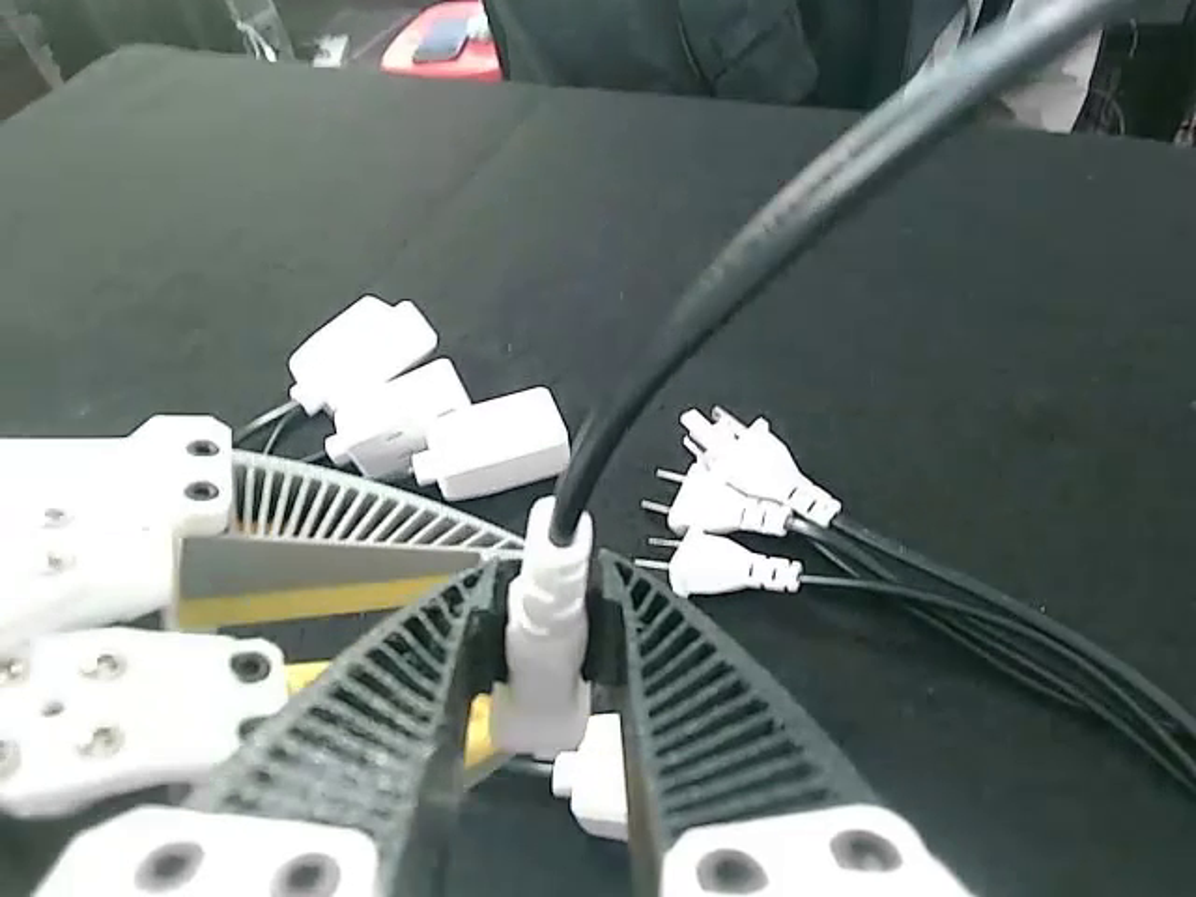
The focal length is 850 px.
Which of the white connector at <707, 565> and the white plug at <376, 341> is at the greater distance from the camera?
I think the white plug.
